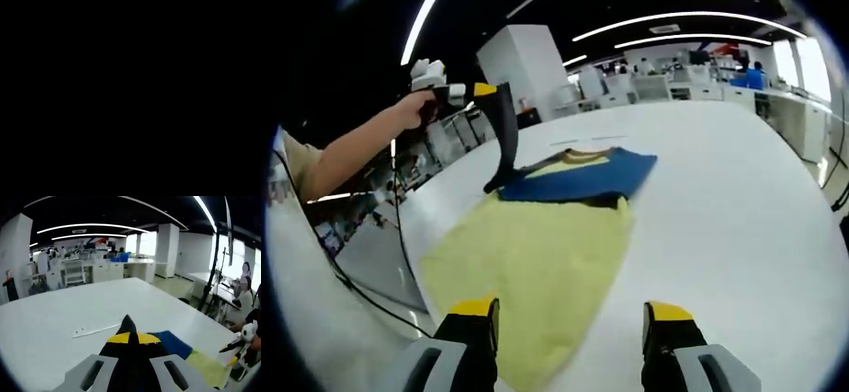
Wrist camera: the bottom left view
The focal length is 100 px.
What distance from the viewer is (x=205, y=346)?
279 mm

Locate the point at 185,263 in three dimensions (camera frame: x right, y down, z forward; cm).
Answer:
(271.3, -153.7, 400.0)

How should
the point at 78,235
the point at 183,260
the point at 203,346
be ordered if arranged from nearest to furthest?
the point at 203,346
the point at 183,260
the point at 78,235

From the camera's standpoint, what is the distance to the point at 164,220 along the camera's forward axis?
119.78 inches

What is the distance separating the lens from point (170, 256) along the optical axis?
3681mm

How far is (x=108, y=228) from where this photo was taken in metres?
5.129

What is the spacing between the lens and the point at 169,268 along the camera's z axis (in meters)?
3.910

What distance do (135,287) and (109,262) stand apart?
1.720 meters

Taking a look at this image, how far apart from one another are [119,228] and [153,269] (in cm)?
438.5

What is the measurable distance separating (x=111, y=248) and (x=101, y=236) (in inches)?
81.00

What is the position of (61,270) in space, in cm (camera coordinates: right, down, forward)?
(-150.2, -50.3, 160.5)

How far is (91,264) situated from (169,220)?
369.2 cm

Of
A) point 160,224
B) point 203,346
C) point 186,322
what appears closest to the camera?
point 203,346

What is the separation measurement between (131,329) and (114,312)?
1.297 ft

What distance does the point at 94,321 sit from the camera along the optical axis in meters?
0.428

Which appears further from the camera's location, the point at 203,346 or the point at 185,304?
the point at 185,304

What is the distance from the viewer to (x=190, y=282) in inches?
148.97

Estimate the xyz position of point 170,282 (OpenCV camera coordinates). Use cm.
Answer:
(160.2, -44.5, 353.5)

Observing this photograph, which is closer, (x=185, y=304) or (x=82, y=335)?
(x=82, y=335)

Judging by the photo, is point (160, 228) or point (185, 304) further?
point (160, 228)

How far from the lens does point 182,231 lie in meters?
3.539

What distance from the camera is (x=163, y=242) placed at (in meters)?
3.622

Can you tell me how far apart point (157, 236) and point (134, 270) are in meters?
2.809
